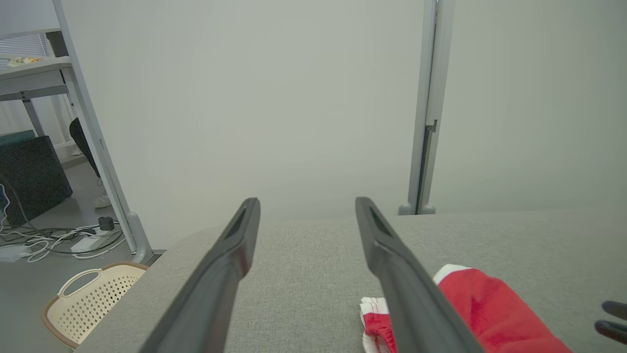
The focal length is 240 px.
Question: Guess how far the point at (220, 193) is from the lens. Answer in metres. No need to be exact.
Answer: 0.82 metres.

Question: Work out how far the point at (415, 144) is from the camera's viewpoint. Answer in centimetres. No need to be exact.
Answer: 72 centimetres.

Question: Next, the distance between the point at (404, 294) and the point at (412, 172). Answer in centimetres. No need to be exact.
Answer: 75 centimetres.

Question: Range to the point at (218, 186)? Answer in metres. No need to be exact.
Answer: 0.81 metres.

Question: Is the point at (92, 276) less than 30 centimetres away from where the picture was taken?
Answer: Nope.

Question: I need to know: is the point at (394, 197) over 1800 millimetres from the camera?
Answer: Nope.

